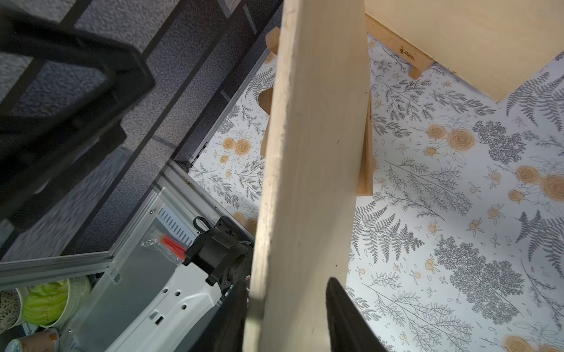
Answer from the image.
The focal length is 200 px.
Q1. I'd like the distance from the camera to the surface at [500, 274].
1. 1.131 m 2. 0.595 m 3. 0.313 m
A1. 3

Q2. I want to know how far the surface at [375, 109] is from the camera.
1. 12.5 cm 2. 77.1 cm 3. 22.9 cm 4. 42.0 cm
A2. 4

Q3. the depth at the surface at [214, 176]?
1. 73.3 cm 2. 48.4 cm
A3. 2

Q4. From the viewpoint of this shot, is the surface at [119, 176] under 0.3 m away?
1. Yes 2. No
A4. 2

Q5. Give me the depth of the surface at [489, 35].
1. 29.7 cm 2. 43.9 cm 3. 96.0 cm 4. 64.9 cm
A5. 1

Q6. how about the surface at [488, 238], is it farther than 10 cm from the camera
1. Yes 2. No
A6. 1

